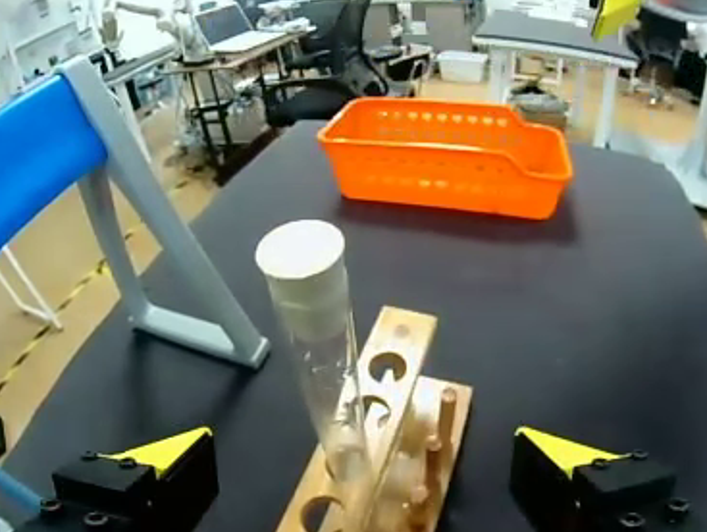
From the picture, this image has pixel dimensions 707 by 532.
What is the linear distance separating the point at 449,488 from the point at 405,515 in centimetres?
4.1

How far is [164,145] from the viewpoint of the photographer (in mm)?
3003

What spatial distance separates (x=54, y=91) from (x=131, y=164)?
75mm

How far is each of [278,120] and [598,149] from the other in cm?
145.7

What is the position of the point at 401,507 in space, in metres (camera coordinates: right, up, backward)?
(0.030, -0.150, -0.221)

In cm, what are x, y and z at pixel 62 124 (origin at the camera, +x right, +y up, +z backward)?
(-17.6, 8.8, -19.1)

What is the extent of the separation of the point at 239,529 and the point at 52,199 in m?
0.245

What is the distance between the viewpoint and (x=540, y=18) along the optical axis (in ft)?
6.375

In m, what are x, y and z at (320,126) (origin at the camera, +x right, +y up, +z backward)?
(-0.060, 0.257, -0.721)

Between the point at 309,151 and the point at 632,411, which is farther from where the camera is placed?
the point at 309,151

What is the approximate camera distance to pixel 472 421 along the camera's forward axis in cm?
27.7

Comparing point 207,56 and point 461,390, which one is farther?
point 207,56

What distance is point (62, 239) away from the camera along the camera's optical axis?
2158 millimetres

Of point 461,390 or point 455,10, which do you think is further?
point 455,10

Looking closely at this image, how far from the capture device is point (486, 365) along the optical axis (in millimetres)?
313

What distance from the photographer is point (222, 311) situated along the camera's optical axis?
30.4 cm

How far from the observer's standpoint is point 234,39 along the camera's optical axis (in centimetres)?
197.2

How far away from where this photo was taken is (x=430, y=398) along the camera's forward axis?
0.921 feet

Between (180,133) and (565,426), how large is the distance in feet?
10.544

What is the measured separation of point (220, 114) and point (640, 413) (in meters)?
2.139

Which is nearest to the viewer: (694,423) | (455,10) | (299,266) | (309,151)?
(299,266)

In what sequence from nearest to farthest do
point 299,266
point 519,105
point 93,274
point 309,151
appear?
point 299,266 → point 309,151 → point 93,274 → point 519,105

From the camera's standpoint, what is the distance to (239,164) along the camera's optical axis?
7.743 ft
